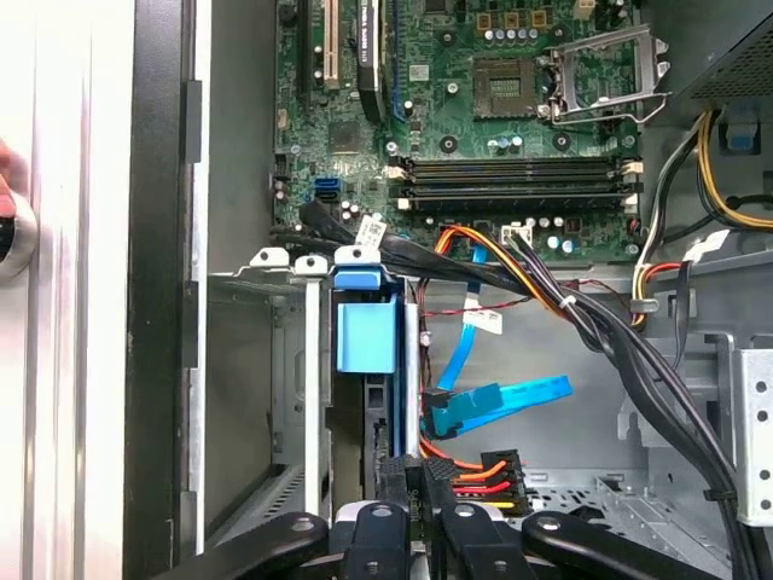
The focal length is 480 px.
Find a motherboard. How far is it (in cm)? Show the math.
Pixel: (414, 123)
Endpoints: (275, 132), (638, 132)
Span in pixels = 638 - 275 = 363 px
Actual span ≈ 24.3 cm
Distance = focal length * actual span / span in pixels = 480 * 24.3 / 363 = 32.1 cm
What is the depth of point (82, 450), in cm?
35.3
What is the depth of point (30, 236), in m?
0.358
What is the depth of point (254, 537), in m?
0.102
